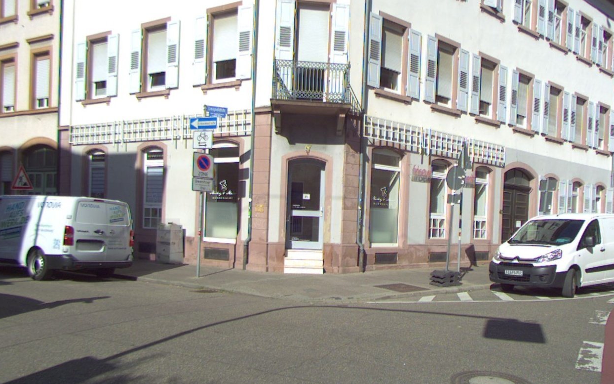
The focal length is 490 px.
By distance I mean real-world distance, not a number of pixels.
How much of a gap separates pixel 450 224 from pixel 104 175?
11722mm

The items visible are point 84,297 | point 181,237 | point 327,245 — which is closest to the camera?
point 84,297

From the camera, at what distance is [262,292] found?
10.3m

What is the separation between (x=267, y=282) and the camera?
11.4 meters

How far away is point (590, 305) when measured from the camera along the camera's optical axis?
8.98m

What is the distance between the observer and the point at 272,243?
43.2 ft

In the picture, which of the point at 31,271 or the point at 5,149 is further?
the point at 5,149

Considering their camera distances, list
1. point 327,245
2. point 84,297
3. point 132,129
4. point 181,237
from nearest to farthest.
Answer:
point 84,297
point 327,245
point 181,237
point 132,129

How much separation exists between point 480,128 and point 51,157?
1576 cm

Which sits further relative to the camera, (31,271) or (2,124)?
(2,124)

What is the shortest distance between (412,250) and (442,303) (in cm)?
597

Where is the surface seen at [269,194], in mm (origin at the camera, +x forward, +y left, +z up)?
(13232, 982, -91)

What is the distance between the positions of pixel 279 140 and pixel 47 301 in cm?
693

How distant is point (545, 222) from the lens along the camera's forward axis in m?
12.6

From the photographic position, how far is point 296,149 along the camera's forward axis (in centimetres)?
1333

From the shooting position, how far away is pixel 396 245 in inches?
579

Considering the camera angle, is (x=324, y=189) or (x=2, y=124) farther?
(x=2, y=124)

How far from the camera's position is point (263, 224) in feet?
43.5

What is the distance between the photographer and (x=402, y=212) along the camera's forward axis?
14824 millimetres

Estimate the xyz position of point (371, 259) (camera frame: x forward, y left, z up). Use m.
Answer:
(13.88, -1.86, -1.85)

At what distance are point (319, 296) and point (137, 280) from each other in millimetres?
4783

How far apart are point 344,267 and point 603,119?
56.4ft

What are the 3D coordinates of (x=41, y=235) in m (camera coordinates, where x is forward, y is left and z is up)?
(11.30, 5.92, -0.96)
